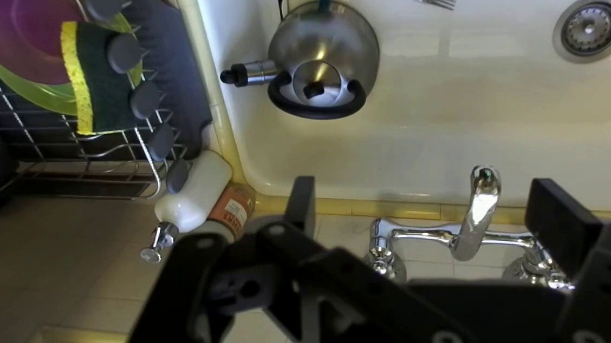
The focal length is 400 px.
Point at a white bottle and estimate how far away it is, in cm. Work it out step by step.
Pixel: (182, 208)
Endpoints: (167, 194), (200, 224)
Apparent span = √((200 − 167)² + (224 − 194)²) = 45 px
Physical span ≈ 6.5 cm
Distance from the camera = focal length × physical span ÷ apparent span = 400 × 6.5 ÷ 45 = 57.8 cm
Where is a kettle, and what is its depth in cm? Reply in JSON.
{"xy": [319, 68], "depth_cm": 60.1}
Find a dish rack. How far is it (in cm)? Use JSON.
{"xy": [97, 166], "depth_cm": 65.1}
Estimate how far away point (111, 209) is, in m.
0.761
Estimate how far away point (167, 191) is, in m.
0.572
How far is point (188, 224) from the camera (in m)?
0.577
